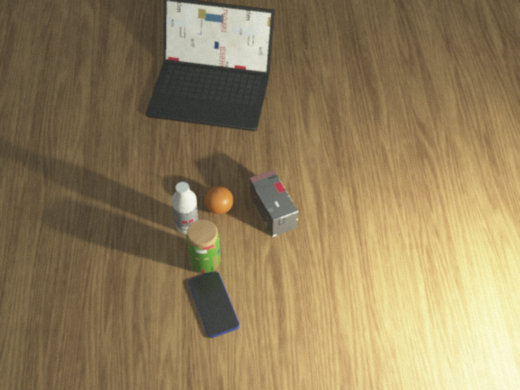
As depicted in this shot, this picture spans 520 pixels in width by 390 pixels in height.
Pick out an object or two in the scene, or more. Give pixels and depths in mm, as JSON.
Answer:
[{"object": "phone", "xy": [214, 305], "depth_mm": 1774}, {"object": "jar", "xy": [203, 246], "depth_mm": 1737}]

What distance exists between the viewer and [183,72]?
7.187 feet

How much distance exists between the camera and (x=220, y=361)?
170.2 cm

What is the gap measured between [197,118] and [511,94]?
0.86 meters

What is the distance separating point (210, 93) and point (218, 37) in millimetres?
156

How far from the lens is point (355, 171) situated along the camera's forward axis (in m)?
2.01

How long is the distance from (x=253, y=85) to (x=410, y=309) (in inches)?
30.24

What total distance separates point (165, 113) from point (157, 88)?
0.315 feet

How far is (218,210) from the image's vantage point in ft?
6.21

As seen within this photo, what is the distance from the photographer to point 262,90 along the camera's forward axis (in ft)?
7.07

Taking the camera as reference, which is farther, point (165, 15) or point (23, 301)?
point (165, 15)

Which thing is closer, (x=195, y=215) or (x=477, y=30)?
(x=195, y=215)

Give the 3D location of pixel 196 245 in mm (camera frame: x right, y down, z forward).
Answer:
(-140, 112, 1738)

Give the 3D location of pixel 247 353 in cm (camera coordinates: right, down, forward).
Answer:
(-2.7, 34.3, 171.5)

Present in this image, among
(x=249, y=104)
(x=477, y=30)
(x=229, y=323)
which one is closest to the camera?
(x=229, y=323)

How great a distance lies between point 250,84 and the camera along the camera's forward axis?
2.17 metres

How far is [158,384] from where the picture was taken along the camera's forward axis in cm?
167.2

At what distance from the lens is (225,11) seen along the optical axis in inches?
83.29
